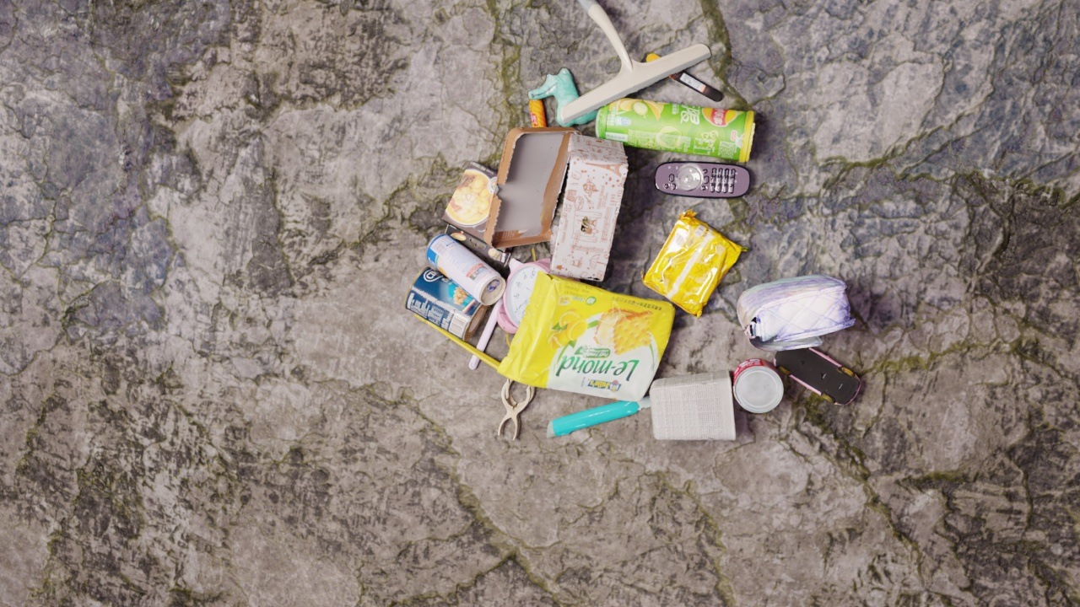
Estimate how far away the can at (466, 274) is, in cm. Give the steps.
Edges: (429, 242), (501, 296)
True size parallel to the image plane ~ 13.6 cm
Size in pixels = sqrt((501 - 429)**2 + (296 - 242)**2) = 90 px
Focal length ~ 770 px
Depth = focal length * true size / size in pixels = 770 * 13.6 / 90 = 116.4 cm
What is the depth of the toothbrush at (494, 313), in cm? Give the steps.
Edges: (517, 259), (469, 369)
True size parallel to the image plane ~ 18.7 cm
Size in pixels = sqrt((517 - 469)**2 + (369 - 259)**2) = 120 px
Depth = focal length * true size / size in pixels = 770 * 18.7 / 120 = 120.0 cm
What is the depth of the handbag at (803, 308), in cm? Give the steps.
Edges: (738, 320), (849, 304)
True size parallel to the image plane ~ 14.9 cm
Size in pixels = sqrt((849 - 738)**2 + (320 - 304)**2) = 112 px
Depth = focal length * true size / size in pixels = 770 * 14.9 / 112 = 102.4 cm
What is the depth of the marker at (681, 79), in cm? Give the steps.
Edges: (646, 56), (722, 99)
True size parallel to the image plane ~ 12.7 cm
Size in pixels = sqrt((722 - 646)**2 + (99 - 56)**2) = 87 px
Depth = focal length * true size / size in pixels = 770 * 12.7 / 87 = 112.4 cm
